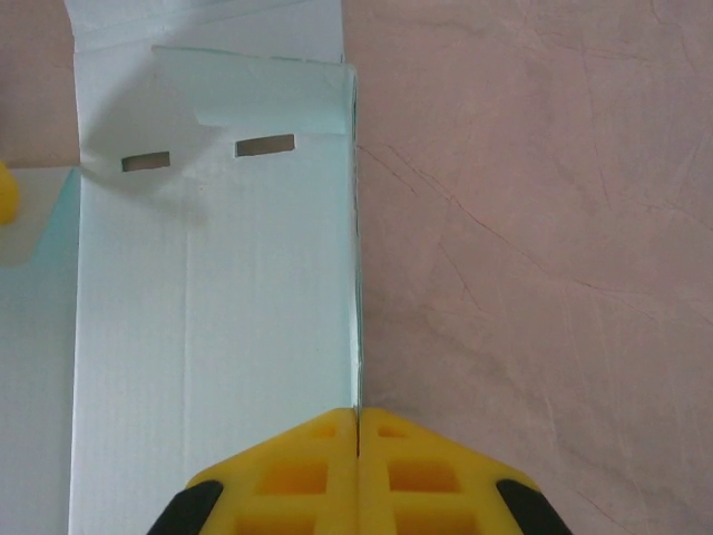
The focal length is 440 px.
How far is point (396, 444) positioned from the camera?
75 millimetres

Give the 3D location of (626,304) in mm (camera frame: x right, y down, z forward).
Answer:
(98, 13, 154)

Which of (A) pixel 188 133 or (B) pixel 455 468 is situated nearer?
(B) pixel 455 468

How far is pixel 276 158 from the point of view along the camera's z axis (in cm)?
15.3

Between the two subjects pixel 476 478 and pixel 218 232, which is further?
pixel 218 232

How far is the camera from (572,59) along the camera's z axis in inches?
6.41

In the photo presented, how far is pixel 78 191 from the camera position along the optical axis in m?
0.15

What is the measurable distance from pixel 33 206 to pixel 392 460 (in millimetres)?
153

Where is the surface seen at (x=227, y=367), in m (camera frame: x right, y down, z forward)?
(-0.041, 0.033, 0.145)

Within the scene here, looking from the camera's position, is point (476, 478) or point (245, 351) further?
point (245, 351)

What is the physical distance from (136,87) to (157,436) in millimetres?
123

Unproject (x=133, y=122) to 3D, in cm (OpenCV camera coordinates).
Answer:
(-7.9, -5.3, 15.6)

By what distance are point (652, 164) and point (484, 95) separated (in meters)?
0.07

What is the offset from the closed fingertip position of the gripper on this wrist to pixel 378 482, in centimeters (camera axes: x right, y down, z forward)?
(0.2, -0.4, -2.9)

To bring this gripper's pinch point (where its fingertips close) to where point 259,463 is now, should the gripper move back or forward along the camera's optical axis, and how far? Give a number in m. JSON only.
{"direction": "back", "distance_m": 0.023}

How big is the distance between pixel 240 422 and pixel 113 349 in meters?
0.05

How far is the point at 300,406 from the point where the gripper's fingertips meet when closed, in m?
0.05

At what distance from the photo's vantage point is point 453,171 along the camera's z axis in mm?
158

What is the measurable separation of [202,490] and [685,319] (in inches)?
6.61

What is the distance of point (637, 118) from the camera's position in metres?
0.16

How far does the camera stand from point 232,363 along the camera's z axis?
0.476ft

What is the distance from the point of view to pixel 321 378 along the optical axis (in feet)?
0.47

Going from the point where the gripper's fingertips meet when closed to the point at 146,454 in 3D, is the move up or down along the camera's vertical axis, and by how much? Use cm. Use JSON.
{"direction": "down", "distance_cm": 2.6}

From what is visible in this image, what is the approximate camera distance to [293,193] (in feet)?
0.50
